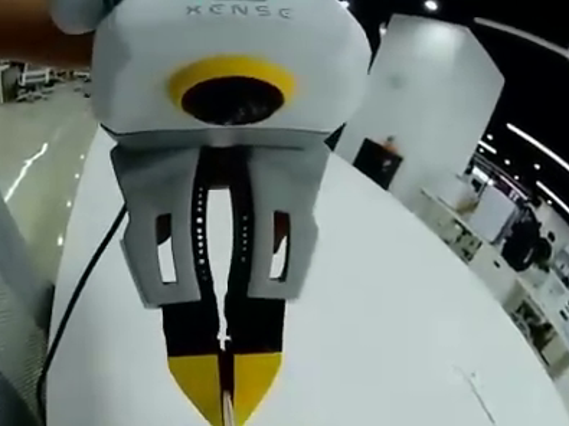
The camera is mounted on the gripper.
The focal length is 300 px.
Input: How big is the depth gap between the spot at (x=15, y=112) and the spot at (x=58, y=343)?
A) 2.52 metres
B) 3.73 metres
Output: A)
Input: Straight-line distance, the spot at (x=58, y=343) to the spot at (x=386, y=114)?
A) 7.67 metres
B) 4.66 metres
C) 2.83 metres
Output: C)
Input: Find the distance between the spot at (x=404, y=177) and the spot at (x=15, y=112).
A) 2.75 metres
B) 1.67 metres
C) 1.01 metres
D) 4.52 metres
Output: D)
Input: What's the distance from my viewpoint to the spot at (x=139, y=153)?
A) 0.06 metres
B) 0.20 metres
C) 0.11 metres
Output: C)
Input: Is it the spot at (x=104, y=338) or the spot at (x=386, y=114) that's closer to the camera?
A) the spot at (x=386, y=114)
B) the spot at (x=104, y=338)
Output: B)
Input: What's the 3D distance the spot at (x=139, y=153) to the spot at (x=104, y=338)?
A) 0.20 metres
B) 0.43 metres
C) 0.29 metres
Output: A)
